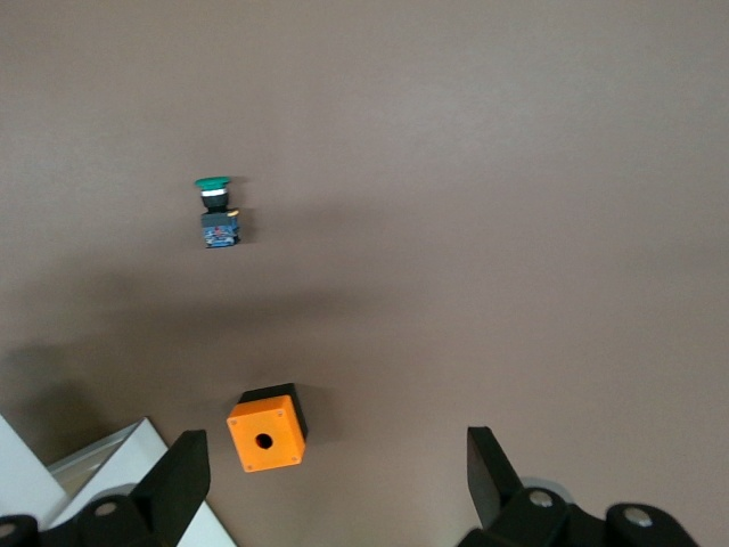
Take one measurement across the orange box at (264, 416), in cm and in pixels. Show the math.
Real size: about 9.7 cm
Edges: (258, 390), (277, 466)
Size in the image = sqrt((277 - 258)^2 + (466 - 390)^2) = 78 px
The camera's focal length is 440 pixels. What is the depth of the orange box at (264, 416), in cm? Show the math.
Distance = focal length * real size / size in the image = 440 * 9.7 / 78 = 54.7 cm
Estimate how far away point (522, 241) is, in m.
0.520
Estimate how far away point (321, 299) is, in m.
0.549
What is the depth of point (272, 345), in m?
0.568
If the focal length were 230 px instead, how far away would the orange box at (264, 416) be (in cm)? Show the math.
Distance = focal length * real size / size in the image = 230 * 9.7 / 78 = 28.6 cm
